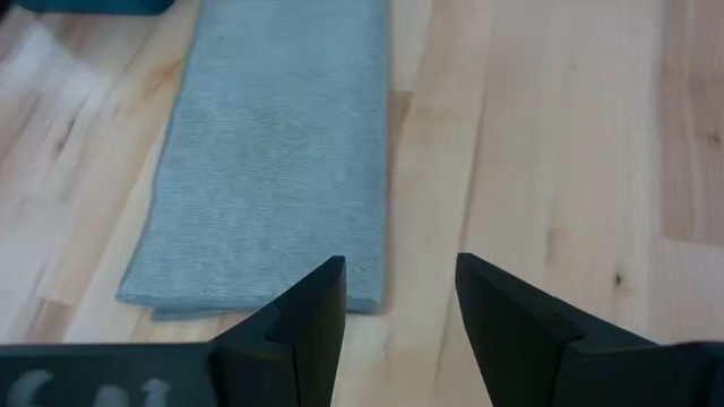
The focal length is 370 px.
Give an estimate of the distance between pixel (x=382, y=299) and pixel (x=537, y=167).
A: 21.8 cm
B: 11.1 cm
B: 11.1 cm
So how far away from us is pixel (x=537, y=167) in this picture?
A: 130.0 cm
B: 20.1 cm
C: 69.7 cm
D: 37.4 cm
B: 20.1 cm
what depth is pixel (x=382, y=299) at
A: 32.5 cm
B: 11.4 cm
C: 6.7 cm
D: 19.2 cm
D: 19.2 cm
